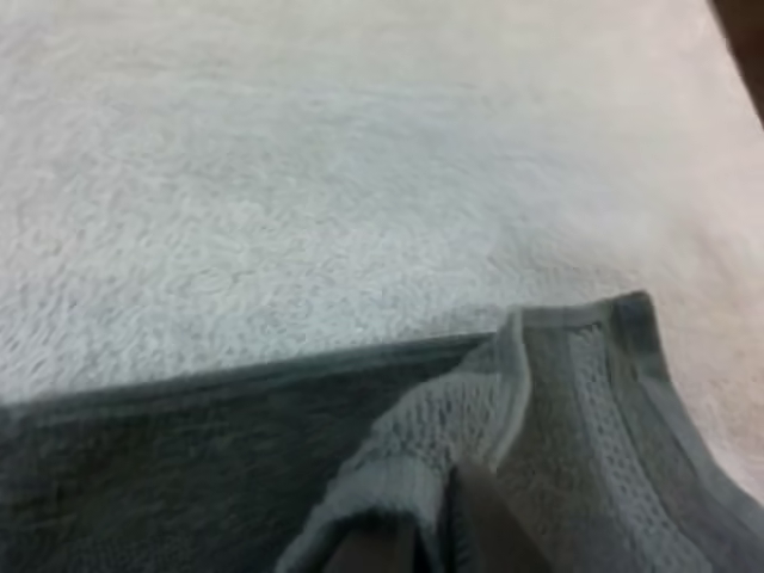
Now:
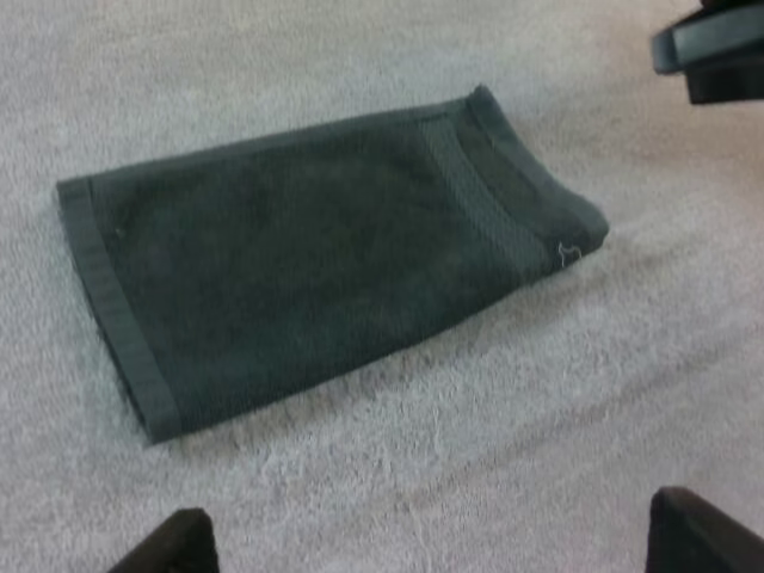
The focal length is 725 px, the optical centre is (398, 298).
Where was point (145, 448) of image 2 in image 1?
out of view
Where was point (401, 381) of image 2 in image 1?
out of view
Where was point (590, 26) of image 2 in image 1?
out of view
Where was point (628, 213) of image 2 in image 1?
out of view
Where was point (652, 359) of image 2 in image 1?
out of view
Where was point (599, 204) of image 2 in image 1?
out of view
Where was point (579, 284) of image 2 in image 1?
out of view
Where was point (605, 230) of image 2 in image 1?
out of view
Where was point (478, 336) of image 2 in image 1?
out of view
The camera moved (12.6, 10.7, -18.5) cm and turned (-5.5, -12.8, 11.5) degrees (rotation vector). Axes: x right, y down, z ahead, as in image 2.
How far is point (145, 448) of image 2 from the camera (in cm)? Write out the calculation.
Match in image 1: out of view, so can't triangulate
Depth ≈ 27.9 cm
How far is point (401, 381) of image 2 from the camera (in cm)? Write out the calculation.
Match in image 1: out of view, so can't triangulate
Depth ≈ 32.0 cm
